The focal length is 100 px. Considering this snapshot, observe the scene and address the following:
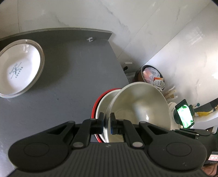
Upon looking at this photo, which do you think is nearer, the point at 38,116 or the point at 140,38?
the point at 38,116

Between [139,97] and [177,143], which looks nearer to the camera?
[177,143]

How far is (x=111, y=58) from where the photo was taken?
17.28 inches

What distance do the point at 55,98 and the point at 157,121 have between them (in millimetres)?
284

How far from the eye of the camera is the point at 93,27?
1.310ft

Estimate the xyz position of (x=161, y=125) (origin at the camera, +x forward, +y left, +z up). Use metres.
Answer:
(0.188, -0.117, -0.077)

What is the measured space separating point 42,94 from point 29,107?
0.056m

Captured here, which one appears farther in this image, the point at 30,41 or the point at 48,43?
the point at 48,43

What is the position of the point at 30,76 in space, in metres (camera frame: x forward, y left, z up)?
(0.233, 0.227, 0.040)

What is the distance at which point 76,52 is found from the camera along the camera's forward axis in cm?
37.4

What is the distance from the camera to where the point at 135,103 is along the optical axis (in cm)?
21.3

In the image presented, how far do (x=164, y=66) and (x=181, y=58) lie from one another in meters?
0.182

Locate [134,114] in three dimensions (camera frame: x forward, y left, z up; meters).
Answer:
(0.217, -0.060, -0.055)

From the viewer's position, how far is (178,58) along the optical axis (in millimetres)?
669

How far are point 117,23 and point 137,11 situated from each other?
0.402 ft

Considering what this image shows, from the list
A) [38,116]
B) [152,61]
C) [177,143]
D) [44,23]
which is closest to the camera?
[177,143]

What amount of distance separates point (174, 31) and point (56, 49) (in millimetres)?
808

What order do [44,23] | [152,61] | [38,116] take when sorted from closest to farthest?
[38,116], [44,23], [152,61]

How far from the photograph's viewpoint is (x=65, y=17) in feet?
0.962

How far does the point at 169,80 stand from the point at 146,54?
1.033ft

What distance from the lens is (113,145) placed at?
58mm

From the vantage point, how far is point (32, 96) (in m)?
0.242

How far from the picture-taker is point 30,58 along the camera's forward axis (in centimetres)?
24.6
